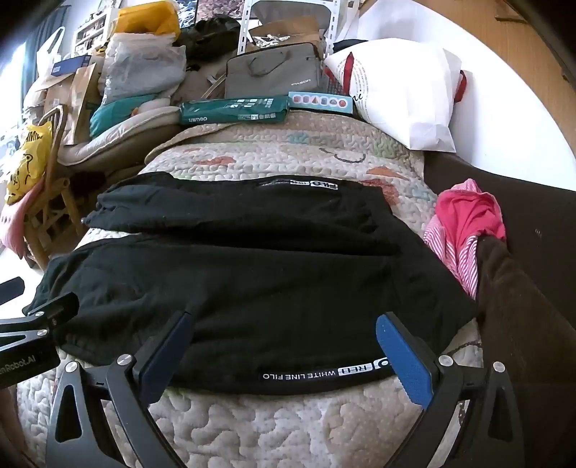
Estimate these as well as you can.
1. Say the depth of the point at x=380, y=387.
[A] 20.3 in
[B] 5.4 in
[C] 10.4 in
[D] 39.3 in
[B]
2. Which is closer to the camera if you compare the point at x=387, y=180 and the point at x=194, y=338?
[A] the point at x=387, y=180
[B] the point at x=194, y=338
[B]
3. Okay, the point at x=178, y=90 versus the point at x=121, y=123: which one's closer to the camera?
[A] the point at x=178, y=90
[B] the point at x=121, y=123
[B]
